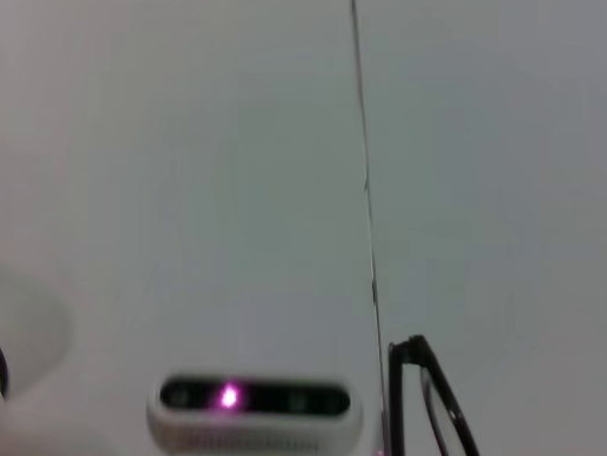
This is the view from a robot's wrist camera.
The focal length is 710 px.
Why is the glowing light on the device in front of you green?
It isn't green; the glowing light is pinkish purple.

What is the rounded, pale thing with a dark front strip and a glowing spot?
A camera or depth sensor

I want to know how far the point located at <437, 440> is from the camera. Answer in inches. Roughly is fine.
28 in

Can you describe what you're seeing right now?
I see a plain pale surface split by a thin dark seam, with a light-coloured sensor device and a thin, angled black object along the bottom.

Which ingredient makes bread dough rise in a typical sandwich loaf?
Yeast

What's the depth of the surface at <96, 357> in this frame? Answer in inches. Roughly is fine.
28 in

